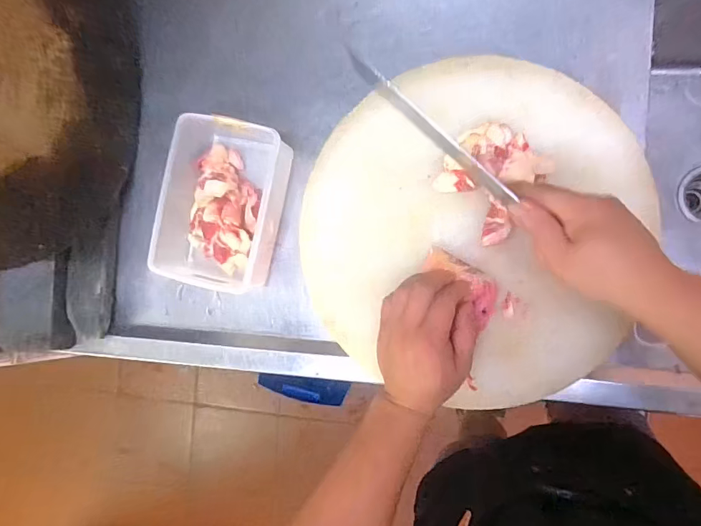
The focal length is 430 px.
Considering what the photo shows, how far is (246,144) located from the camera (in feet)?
1.957

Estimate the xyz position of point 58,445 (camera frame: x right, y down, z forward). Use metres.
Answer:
(-1.105, 0.696, 1.752)

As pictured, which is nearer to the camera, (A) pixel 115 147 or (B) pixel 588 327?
(B) pixel 588 327

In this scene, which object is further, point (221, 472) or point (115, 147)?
point (221, 472)

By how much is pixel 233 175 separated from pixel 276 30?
7.96 inches

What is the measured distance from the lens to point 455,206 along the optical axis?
18.87 inches

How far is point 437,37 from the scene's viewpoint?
0.531m

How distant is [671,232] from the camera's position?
725 mm

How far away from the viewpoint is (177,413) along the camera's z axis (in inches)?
63.26

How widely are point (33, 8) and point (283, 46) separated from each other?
267 mm

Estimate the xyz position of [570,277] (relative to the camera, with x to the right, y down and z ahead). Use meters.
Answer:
(0.173, 0.011, 0.321)

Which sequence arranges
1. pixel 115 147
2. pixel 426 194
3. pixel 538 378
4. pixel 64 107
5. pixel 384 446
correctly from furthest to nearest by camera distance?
pixel 115 147 → pixel 64 107 → pixel 426 194 → pixel 538 378 → pixel 384 446

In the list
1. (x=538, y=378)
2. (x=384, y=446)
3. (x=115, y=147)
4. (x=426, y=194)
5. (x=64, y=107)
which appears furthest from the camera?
(x=115, y=147)

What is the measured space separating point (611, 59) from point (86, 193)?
26.48 inches

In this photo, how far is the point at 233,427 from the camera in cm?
156.4

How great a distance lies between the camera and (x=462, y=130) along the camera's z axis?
47.5cm

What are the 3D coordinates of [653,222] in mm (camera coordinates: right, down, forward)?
(319, -43, 422)

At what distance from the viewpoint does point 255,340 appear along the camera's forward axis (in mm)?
583

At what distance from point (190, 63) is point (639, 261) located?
59.3 cm

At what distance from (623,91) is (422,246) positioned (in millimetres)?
295

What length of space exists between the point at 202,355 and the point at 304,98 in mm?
370

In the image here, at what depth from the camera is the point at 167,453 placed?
5.480ft
